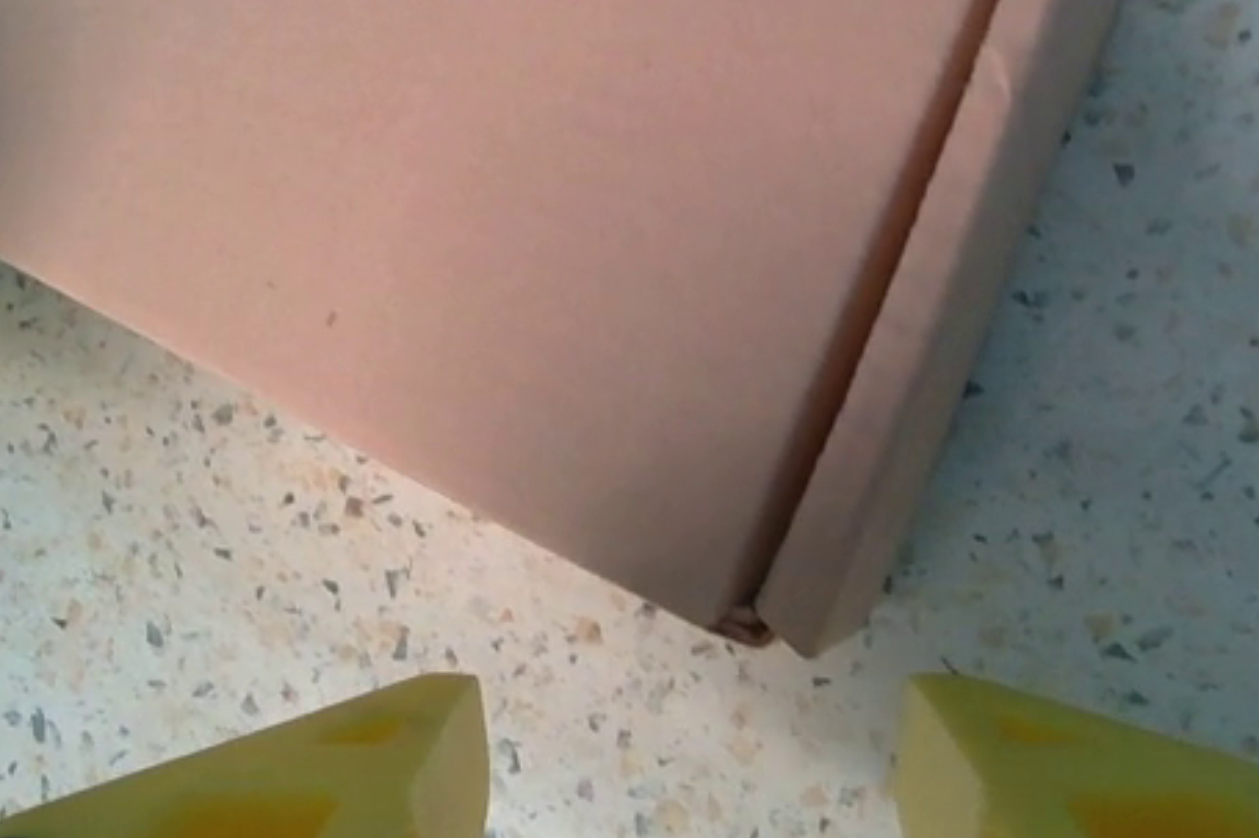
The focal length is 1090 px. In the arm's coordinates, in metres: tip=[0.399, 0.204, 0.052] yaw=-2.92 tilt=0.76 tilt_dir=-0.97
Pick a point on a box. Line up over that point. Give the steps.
Box: at (543, 59)
Where the gripper would land: (800, 686)
Offset right in the picture ≈ -0.013 m
Offset up in the picture ≈ 0.062 m
Picture right, in the arm's axes = (cos(yaw), sin(yaw)) = (cos(-2.92), sin(-2.92)) = (-0.976, -0.220)
Picture up, in the arm's axes = (-sin(yaw), cos(yaw)) = (0.220, -0.976)
Move = offset right × picture right + offset up × picture up = -0.013 × (-0.976, -0.220) + 0.062 × (0.220, -0.976) = (0.026, -0.058) m
Target = tip + move = (0.399, 0.204) + (0.026, -0.058) = (0.425, 0.146) m
Distance to move = √(0.026² + (-0.058)²) = 0.064 m
Lined up before the move (within 0.02 m)? 0.064 ≥ 0.02, so no
